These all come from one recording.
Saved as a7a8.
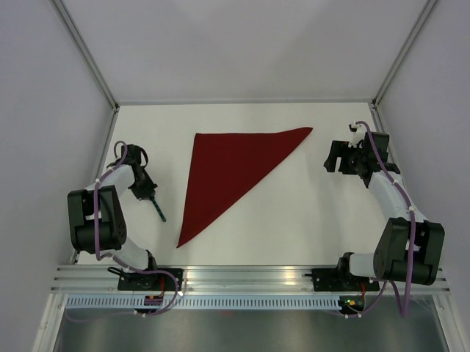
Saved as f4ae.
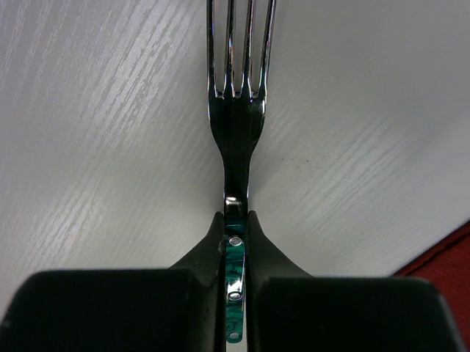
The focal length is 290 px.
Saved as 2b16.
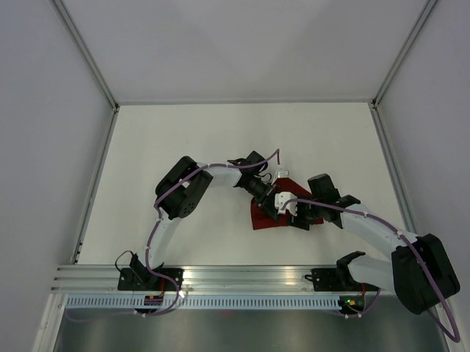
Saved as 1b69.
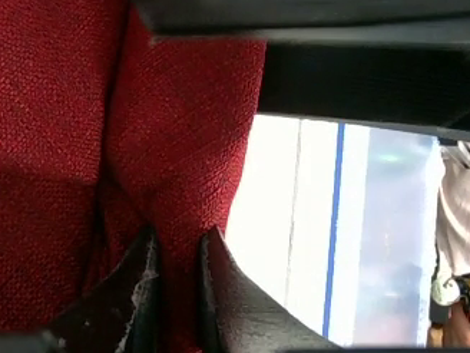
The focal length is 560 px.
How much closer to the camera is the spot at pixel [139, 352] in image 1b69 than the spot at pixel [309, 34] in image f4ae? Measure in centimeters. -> 3.4 cm
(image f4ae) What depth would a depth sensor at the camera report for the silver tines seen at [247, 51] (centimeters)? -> 10.7 cm
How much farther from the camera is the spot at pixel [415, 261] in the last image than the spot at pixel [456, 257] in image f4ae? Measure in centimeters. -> 45.6 cm
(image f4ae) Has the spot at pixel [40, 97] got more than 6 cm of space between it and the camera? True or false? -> true
